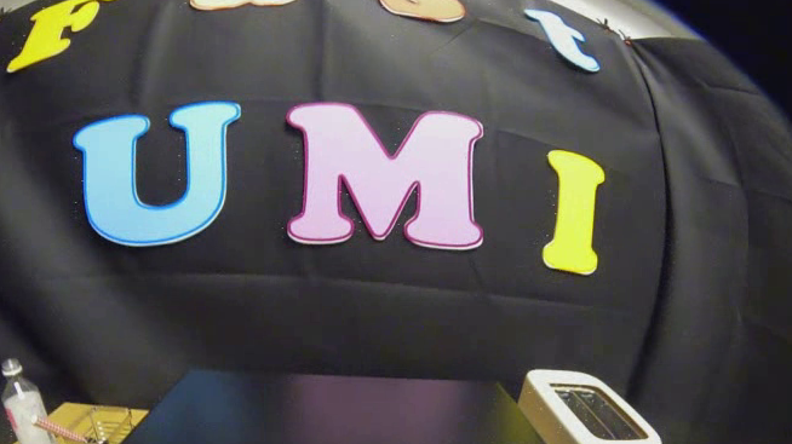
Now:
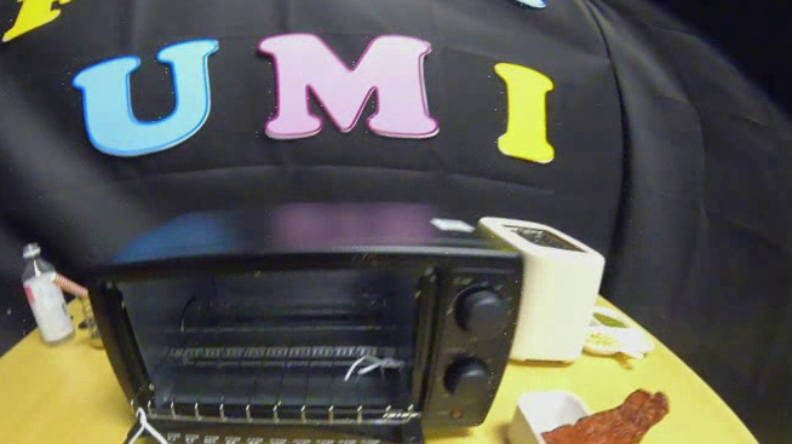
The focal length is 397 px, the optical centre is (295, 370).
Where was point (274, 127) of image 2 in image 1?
[298, 228]
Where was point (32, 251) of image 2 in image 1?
[12, 368]
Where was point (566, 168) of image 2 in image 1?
[606, 277]
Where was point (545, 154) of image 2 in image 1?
[589, 263]
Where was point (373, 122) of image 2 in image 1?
[411, 229]
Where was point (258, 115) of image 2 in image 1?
[281, 210]
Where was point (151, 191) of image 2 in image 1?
[154, 292]
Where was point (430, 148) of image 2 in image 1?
[470, 261]
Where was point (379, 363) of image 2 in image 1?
out of view
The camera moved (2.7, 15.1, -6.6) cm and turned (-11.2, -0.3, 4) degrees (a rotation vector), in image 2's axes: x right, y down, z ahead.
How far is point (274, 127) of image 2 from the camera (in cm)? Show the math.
Same point in image 1: (298, 228)
Lens distortion: too large to triangulate
Estimated depth ≈ 65.2 cm
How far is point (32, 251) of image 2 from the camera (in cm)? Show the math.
Same point in image 1: (12, 368)
Lens distortion: too large to triangulate
Estimated depth ≈ 47.8 cm
